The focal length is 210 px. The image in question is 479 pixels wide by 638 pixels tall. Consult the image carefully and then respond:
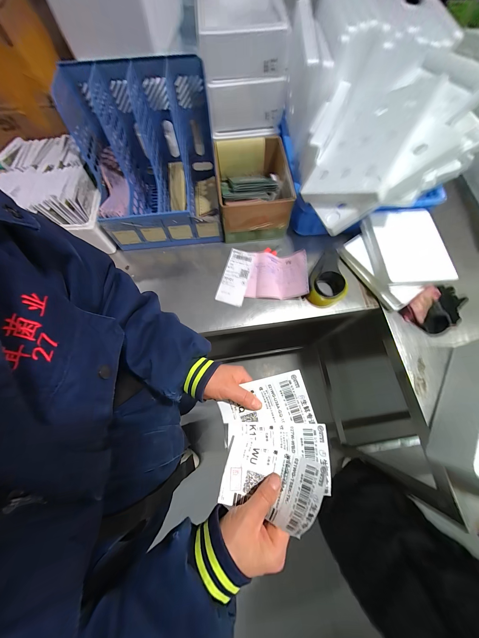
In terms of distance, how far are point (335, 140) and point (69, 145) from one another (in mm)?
695

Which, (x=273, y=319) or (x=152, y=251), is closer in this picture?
(x=273, y=319)

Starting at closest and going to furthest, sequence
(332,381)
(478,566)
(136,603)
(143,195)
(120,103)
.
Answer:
(136,603), (478,566), (120,103), (143,195), (332,381)

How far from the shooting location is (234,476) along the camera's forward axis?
0.905ft

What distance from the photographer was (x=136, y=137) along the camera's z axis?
0.623 m

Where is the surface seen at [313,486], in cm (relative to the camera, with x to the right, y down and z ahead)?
(8.4, 19.1, 24.5)

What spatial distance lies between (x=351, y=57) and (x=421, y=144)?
33.8 centimetres

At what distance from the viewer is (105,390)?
20.8 cm

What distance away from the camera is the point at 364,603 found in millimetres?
474

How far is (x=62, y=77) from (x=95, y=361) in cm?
69.7

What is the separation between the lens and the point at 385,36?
51.7cm

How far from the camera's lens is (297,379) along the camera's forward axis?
0.305 meters

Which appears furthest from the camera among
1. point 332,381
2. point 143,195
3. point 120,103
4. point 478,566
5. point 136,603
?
point 332,381

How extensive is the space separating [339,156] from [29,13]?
2.490ft

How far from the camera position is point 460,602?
1.218 feet

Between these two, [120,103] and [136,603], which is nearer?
[136,603]

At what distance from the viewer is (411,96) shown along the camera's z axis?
0.457 metres

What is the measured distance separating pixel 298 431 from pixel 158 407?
0.241 m

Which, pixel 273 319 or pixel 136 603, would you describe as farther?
pixel 273 319

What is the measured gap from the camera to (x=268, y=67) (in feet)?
1.987

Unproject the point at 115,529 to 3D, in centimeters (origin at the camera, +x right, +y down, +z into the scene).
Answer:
(-15.9, 27.1, 27.6)

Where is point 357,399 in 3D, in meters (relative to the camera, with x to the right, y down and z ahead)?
(0.557, 0.382, 1.012)

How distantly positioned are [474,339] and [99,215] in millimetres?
1023
